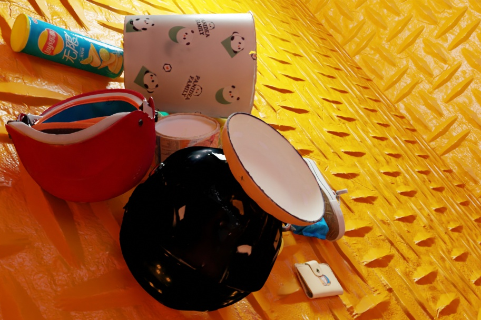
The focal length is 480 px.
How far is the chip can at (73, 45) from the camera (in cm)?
96.5
